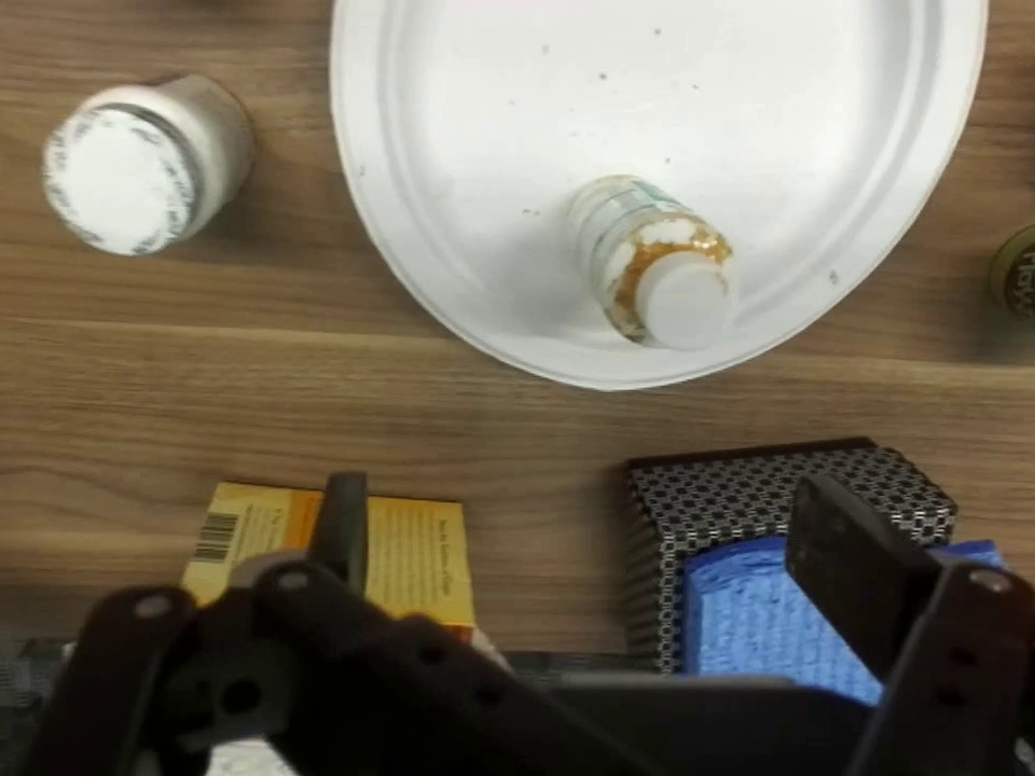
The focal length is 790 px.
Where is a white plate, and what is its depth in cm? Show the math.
Pixel: (781, 106)
Edges: (353, 195), (928, 195)
Span in the image = 928 - 353 = 575 px
True span ≈ 20.8 cm
Depth = focal length × true span / span in the image = 790 × 20.8 / 575 = 28.6 cm
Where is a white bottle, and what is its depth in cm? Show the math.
Pixel: (651, 251)
Edges: (612, 324), (689, 209)
Span in the image = √((689 - 612)² + (324 - 209)²) = 138 px
True span ≈ 4.1 cm
Depth = focal length × true span / span in the image = 790 × 4.1 / 138 = 23.5 cm
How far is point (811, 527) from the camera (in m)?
0.151
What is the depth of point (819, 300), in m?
0.304
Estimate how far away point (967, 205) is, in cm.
30.8
